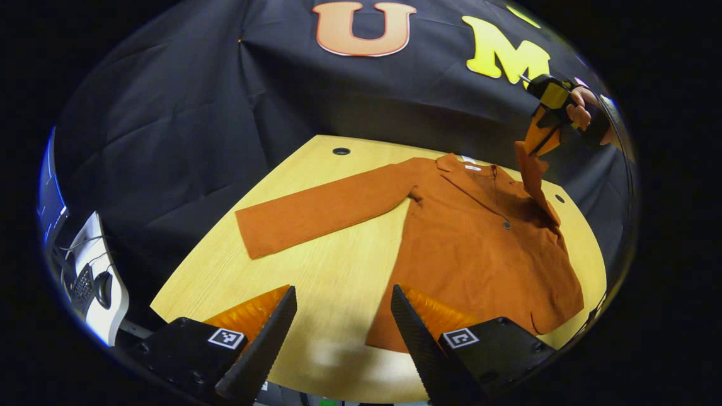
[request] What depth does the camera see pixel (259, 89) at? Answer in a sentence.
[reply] Pixel (259, 89) appears at a camera distance of 0.549 m.
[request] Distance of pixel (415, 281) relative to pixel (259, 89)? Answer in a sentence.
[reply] The real-world distance between pixel (259, 89) and pixel (415, 281) is approximately 0.791 m.
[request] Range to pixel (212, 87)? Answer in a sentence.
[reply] From the look of it, pixel (212, 87) is 0.425 m from the camera.
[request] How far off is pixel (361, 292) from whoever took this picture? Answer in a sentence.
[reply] Pixel (361, 292) sits 0.237 m from the camera.
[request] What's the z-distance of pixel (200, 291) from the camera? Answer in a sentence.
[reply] From the look of it, pixel (200, 291) is 0.188 m from the camera.
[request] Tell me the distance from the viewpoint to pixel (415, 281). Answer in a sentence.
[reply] Measured from the camera, pixel (415, 281) is 0.252 m away.
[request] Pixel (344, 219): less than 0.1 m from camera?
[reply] No.
